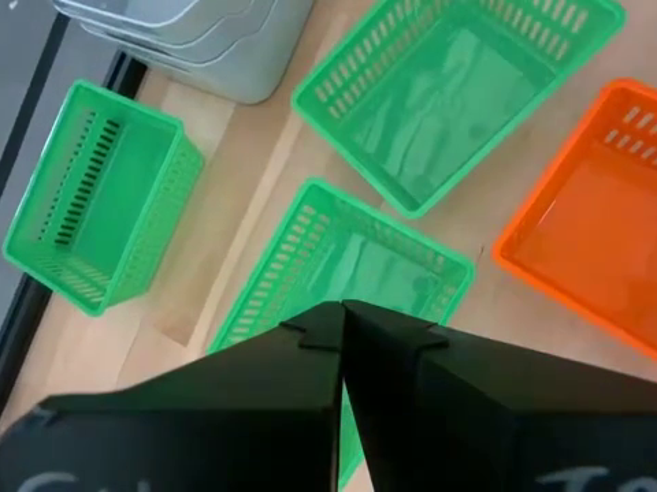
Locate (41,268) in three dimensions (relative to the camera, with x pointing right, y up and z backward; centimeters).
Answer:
(-22.3, -1.8, -32.7)

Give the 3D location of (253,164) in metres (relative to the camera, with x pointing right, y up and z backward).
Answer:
(-0.060, 0.064, -0.348)

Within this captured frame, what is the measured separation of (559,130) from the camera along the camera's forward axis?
297 millimetres

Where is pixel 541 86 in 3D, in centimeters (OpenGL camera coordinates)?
(14.0, 10.5, -30.2)

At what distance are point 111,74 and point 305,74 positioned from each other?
0.561ft

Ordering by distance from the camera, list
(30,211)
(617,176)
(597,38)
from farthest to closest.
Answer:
(30,211) → (617,176) → (597,38)

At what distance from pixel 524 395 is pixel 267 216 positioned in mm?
303

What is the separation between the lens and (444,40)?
0.32 metres

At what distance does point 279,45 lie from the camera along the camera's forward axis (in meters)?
0.32

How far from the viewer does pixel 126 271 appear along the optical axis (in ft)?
1.01

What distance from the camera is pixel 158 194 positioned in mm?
306

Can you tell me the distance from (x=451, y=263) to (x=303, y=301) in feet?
0.38

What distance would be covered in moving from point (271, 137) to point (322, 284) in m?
0.12

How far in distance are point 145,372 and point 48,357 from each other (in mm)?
104

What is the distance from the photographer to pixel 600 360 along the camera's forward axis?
0.28 metres

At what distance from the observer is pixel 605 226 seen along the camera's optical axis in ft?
0.93

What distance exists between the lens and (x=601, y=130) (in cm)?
27.9

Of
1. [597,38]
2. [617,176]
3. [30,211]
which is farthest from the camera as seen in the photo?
[30,211]

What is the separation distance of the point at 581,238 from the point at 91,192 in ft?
1.24

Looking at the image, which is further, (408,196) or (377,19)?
(408,196)

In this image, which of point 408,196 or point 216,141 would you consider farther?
point 216,141

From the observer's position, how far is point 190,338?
0.34 m
